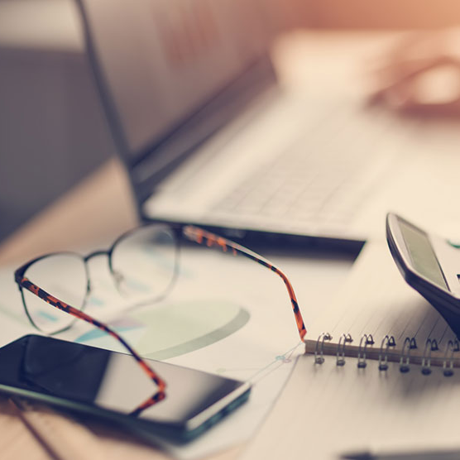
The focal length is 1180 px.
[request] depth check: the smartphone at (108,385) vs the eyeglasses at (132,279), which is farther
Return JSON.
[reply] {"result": "eyeglasses"}
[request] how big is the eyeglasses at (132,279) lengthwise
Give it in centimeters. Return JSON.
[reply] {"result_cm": 15.5}
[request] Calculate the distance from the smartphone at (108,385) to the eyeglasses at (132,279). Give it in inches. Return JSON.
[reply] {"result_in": 6.5}
